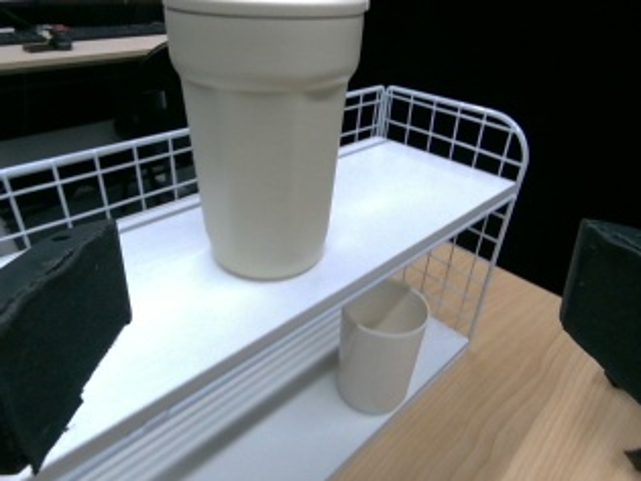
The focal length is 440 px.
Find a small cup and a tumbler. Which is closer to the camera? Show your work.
Small cup: pixel (379, 345), depth ~ 33.9 cm
Tumbler: pixel (265, 143), depth ~ 20.1 cm
Comparison: 20.1 < 33.9
Answer: tumbler
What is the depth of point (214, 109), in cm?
19.9
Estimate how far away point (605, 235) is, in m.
0.08
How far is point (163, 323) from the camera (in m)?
0.22
